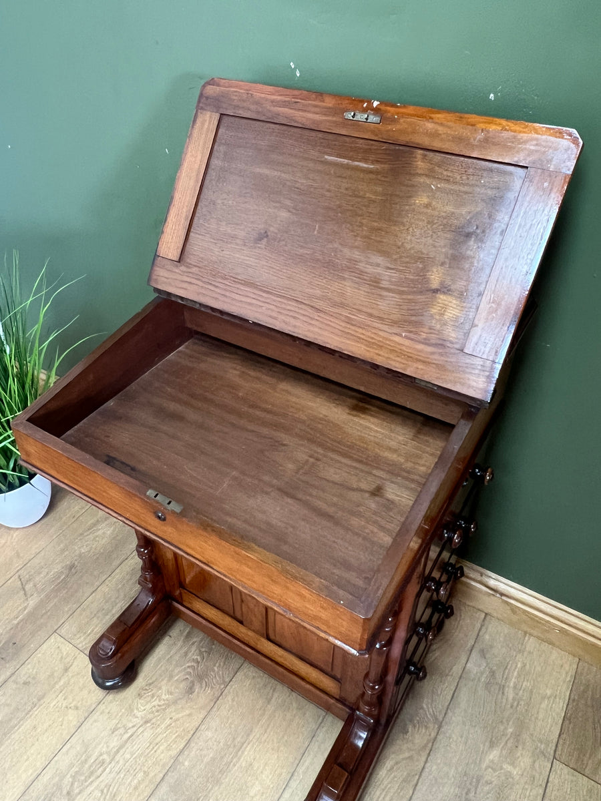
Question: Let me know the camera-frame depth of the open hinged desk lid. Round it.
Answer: 1.3 m

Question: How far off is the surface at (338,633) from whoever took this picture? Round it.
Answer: 1.1 m

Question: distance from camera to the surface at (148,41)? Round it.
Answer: 1.5 m

